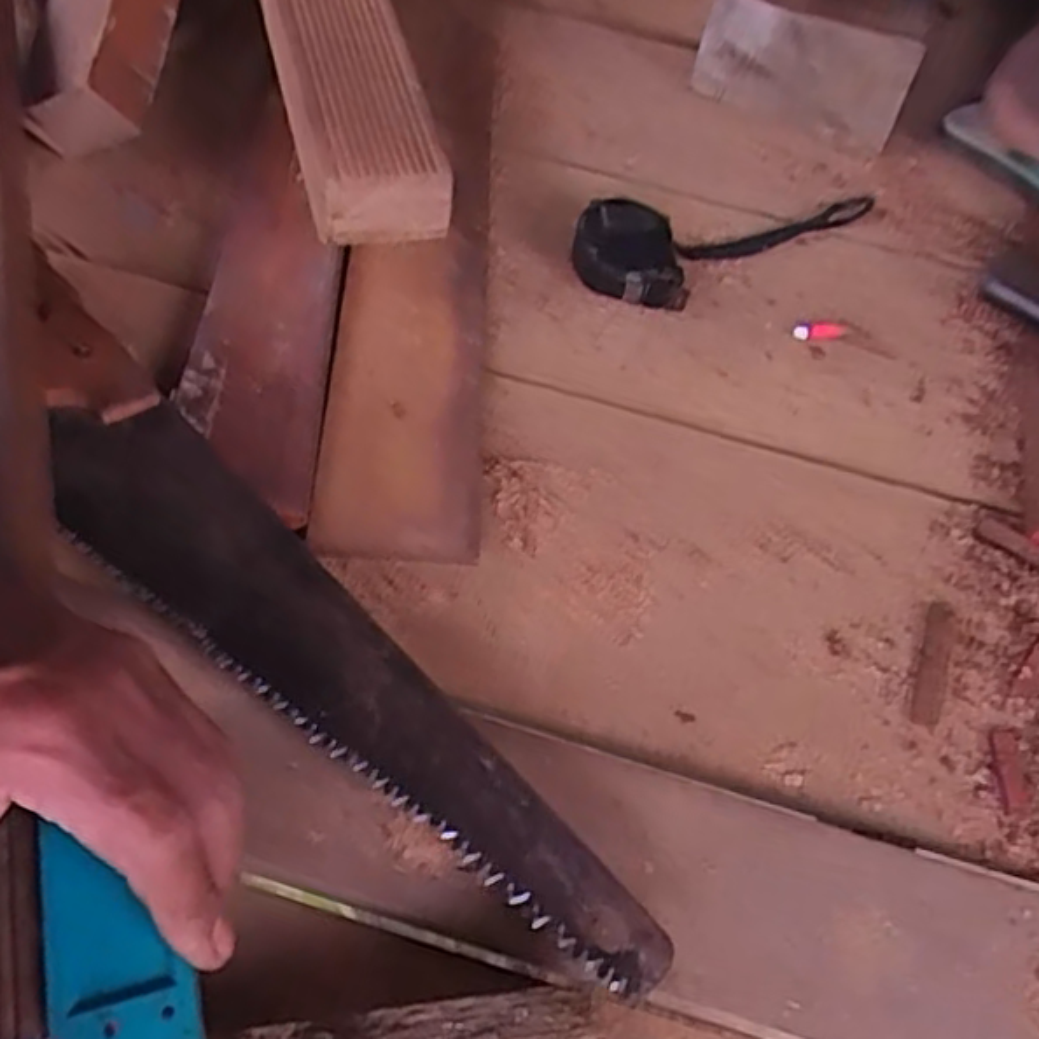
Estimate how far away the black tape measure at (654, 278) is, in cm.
61.7
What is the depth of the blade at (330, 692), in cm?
41.7
